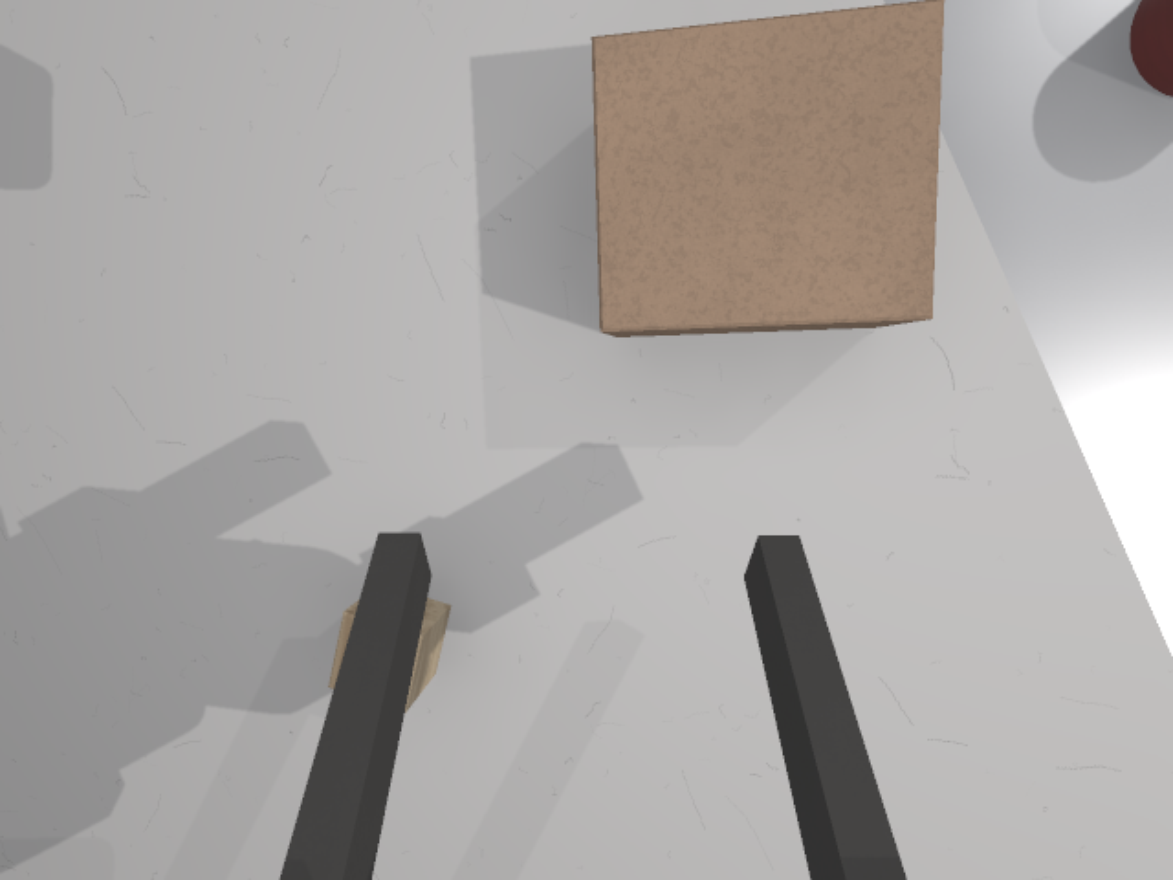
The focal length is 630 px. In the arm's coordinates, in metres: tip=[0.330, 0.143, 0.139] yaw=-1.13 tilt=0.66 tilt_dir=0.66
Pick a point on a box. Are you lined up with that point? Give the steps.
Box: pixel (768, 173)
Where the gripper would land if lowered straight down: (611, 505)
Offset right in the image ≈ 0.038 m
Offset up in the image ≈ 0.087 m
Image right, in the arm's axes = (cos(yaw), sin(yaw)) = (cos(-1.13), sin(-1.13)) = (0.427, -0.904)
Image up, in the arm's axes = (-sin(yaw), cos(yaw)) = (0.904, 0.427)
Move = offset right * image right + offset up * image up = 0.038 * (0.427, -0.904) + 0.087 * (0.904, 0.427) = (0.095, 0.003) m
New position = tip + move = (0.330, 0.143) + (0.095, 0.003) = (0.425, 0.146) m
Length of the move = sqrt(0.095^2 + 0.003^2) = 0.095 m
Lined up (within 0.02 m)? 0.095 >= 0.02, so no
